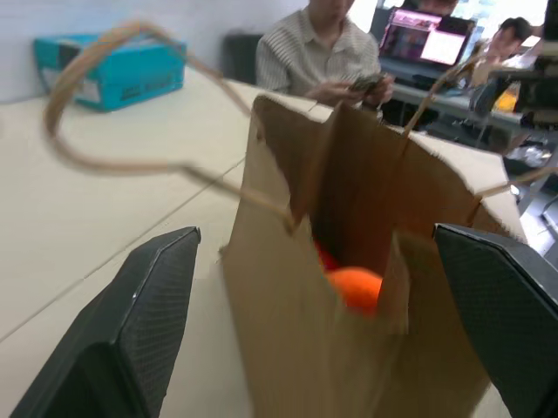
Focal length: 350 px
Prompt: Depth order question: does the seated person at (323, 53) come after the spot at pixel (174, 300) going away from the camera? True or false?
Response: True.

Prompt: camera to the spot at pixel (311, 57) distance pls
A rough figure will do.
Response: Looks like 117 cm.

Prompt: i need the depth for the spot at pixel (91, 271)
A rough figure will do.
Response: 31 cm.

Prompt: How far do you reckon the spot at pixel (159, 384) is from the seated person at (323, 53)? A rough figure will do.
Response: About 126 cm.

